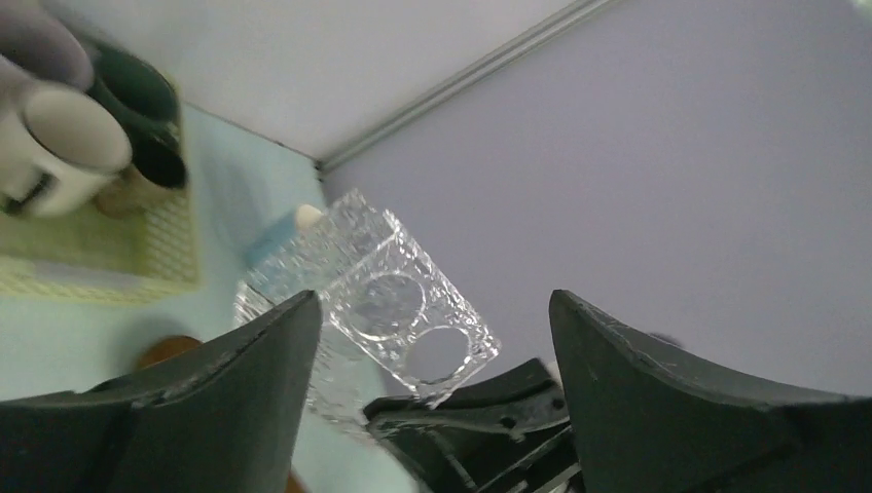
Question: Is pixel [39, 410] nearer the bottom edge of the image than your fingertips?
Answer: Yes.

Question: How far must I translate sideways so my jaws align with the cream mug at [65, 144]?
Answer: In the left-right direction, the cream mug at [65, 144] is displaced from the claw by 337 mm left.

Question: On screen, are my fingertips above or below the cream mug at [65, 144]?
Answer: In the image, the fingertips are below the cream mug at [65, 144].

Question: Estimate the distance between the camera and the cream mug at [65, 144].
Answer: The depth of the cream mug at [65, 144] is 397 mm.

